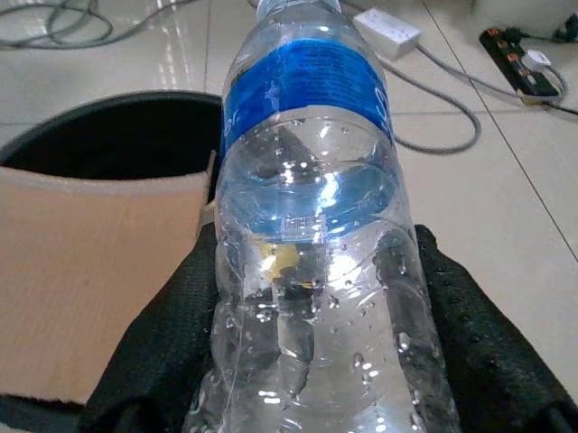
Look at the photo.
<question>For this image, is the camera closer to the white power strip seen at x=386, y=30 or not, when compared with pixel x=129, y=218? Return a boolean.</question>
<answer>False</answer>
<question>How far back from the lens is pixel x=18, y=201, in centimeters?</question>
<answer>Roughly 24.4 centimeters.</answer>
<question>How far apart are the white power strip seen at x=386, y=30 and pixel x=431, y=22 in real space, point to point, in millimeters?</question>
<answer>It's about 184 millimeters.</answer>
